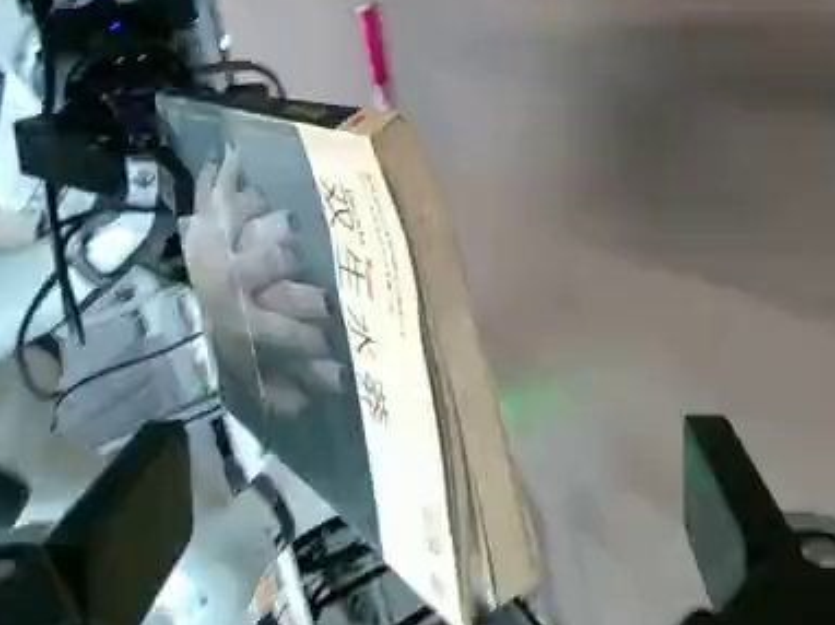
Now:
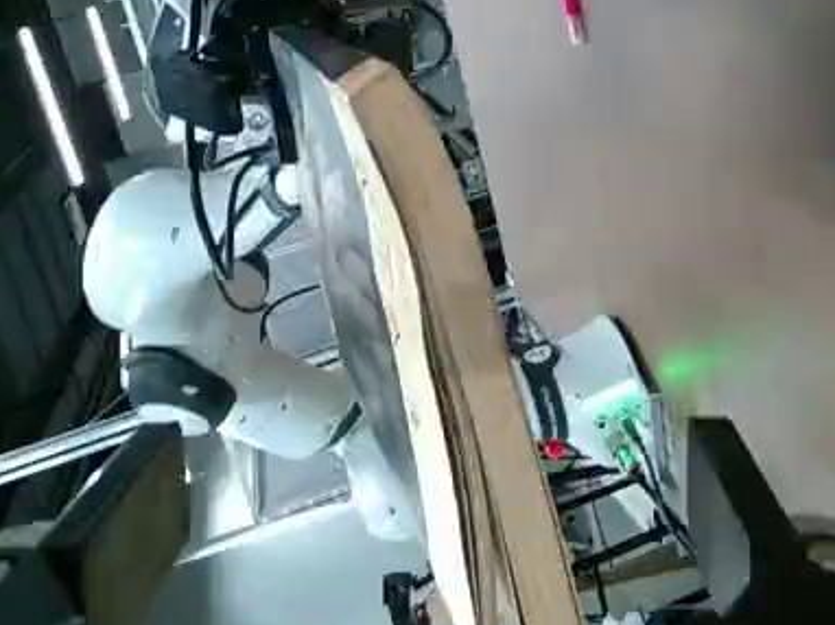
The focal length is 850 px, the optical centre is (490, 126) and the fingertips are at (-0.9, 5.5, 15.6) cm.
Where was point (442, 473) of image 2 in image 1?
[420, 464]
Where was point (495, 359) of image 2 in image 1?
[470, 353]
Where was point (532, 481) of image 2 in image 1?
[501, 466]
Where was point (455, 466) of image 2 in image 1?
[445, 454]
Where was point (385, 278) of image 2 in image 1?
[357, 293]
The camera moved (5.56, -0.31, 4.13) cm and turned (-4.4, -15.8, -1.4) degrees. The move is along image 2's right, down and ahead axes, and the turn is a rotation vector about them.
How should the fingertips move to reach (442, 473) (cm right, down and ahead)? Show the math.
Match in image 1: (420, 464)
Lens distortion: small
Without the rotation = (420, 464) rotated by (4.4, 15.8, 1.4) degrees = (648, 395)
Disparity in x = 648 − 442 = 206 px
Pixels from centre = 648 − 490 = 158 px
Depth = (focal length × move right − pixels from centre × move ahead) ÷ disparity = (850 × 5.56 − 158 × 4.13) ÷ 206 = (4726 − 652.54) ÷ 206 = 4073.46 ÷ 206 = 19.8 cm
Right of the camera = (x − centre x) × depth ÷ focal length = (442 − 490) × 19.8 ÷ 850 = -1.1 cm
Down from the camera = (y − centre y) × depth ÷ focal length = (473 − 126) × 19.8 ÷ 850 = 8.1 cm
Offset = (right, down, depth) − fingertips = (-1.1, 8.1, 19.8) − (-0.9, 5.5, 15.6) = (-0.2, 2.6, 4.2) cm
Would the fingertips close on that exact spot? no
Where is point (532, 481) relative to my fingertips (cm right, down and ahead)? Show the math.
Match in image 1: (501, 466)
Lens distortion: small
Without the rotation = (501, 466) rotated by (4.4, 15.8, 1.4) degrees = (731, 407)
Disparity in x = 731 − 532 = 199 px
Pixels from centre = 731 − 490 = 241 px
Depth = (focal length × move right − pixels from centre × move ahead) ÷ disparity = (850 × 5.56 − 241 × 4.13) ÷ 199 = (4726 − 995.33) ÷ 199 = 3730.67 ÷ 199 = 18.7 cm
Right of the camera = (x − centre x) × depth ÷ focal length = (532 − 490) × 18.7 ÷ 850 = 0.9 cm
Down from the camera = (y − centre y) × depth ÷ focal length = (481 − 126) × 18.7 ÷ 850 = 7.8 cm
Offset = (right, down, depth) − fingertips = (0.9, 7.8, 18.7) − (-0.9, 5.5, 15.6) = (1.8, 2.3, 3.1) cm
Would the fingertips close on that exact spot? no
